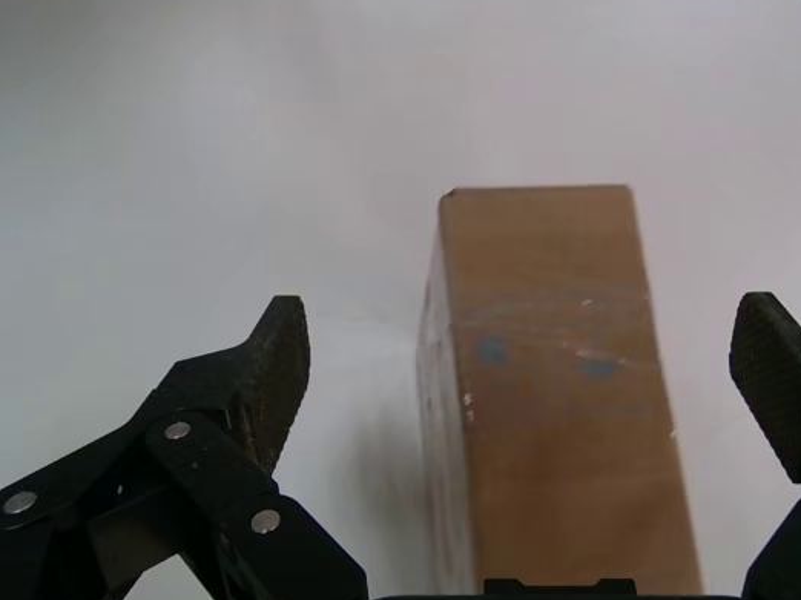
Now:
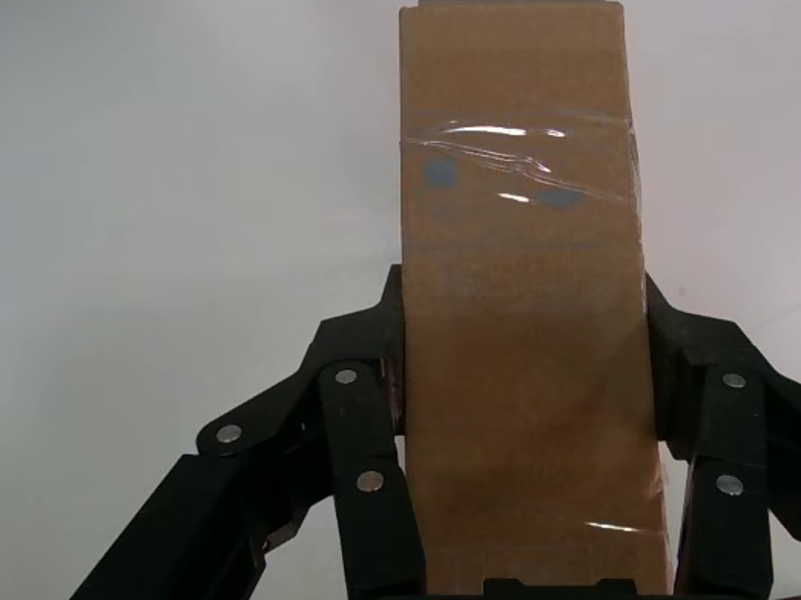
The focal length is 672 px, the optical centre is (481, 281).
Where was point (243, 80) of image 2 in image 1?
[231, 194]
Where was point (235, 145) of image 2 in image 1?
[222, 256]
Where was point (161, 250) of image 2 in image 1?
[148, 360]
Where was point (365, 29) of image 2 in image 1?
[348, 145]
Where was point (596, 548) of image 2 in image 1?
out of view
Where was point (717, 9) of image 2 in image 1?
[673, 124]
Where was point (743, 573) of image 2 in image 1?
on the gripper
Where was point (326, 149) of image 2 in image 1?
[310, 259]
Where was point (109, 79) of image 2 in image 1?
[101, 194]
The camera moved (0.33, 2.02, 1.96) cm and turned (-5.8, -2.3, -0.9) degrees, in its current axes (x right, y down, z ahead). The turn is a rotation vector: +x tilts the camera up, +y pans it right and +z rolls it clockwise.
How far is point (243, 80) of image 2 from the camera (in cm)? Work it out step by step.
In image 1: (231, 194)
Lens distortion: small
Without the rotation = (231, 194) rotated by (5.8, 2.3, 0.9) degrees = (259, 122)
Shift in y = 122 - 80 = 42 px
Pixels from centre = 122 - 281 = -159 px
Depth = (focal length × move down - pixels from centre × move ahead) / shift = (672 × 2.02 - (-159) × 1.96) / 42 = (1357.44 - (-311.64)) / 42 = 1669.08 / 42 = 39.7 cm
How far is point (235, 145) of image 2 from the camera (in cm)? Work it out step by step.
In image 1: (222, 256)
Lens distortion: small
Without the rotation = (222, 256) rotated by (5.8, 2.3, 0.9) degrees = (251, 184)
Shift in y = 184 - 145 = 39 px
Pixels from centre = 184 - 281 = -97 px
Depth = (focal length × move down - pixels from centre × move ahead) / shift = (672 × 2.02 - (-97) × 1.96) / 39 = (1357.44 - (-190.12)) / 39 = 1547.56 / 39 = 39.7 cm
